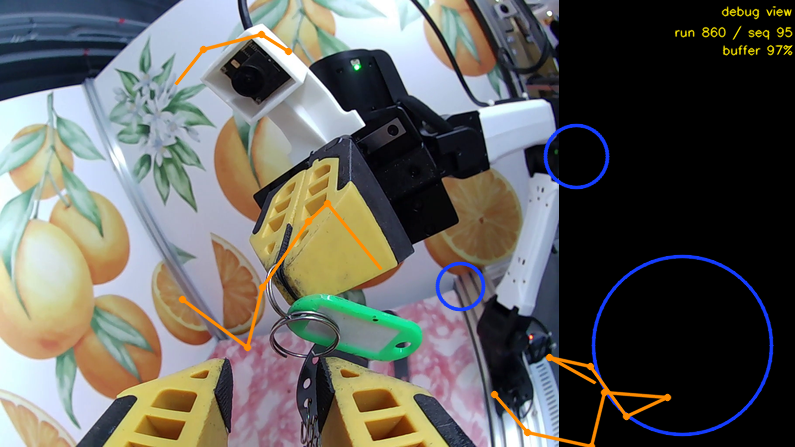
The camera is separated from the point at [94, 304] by 57.7 centimetres.
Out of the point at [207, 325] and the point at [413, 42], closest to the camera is the point at [413, 42].
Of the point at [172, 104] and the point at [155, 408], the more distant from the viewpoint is the point at [172, 104].
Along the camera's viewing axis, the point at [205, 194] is 73.7 centimetres out.
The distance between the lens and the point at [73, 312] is 51.7 centimetres.
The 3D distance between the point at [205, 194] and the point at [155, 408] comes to 70.6 centimetres.
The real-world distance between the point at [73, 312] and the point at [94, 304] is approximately 6.5 centimetres.
